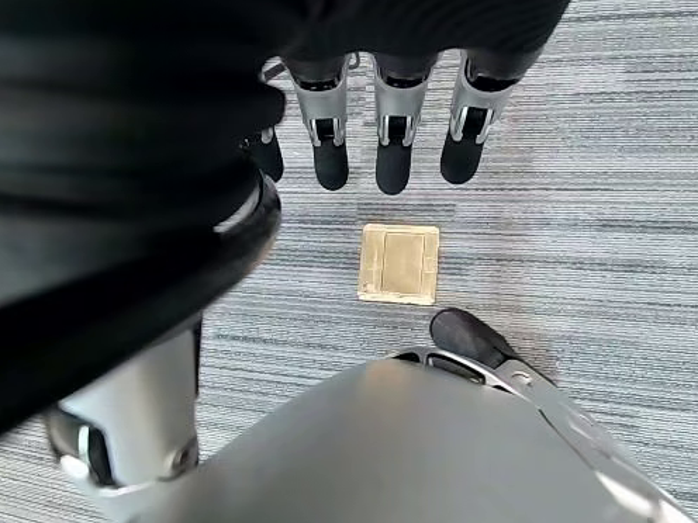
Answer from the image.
[request] Tell which is farther away: point [200, 283] or point [230, 456].
[reply] point [230, 456]
[request] Of point [465, 103] and point [517, 498], which one is farther from the camera?
[reply] point [465, 103]
[request] How far away from the viewer does point [415, 82] sit (cm)? Leave out the unit.
[reply] 12.6
[request] Find the depth of point [172, 489]. [cm] Leave out the unit.
[reply] 8.1
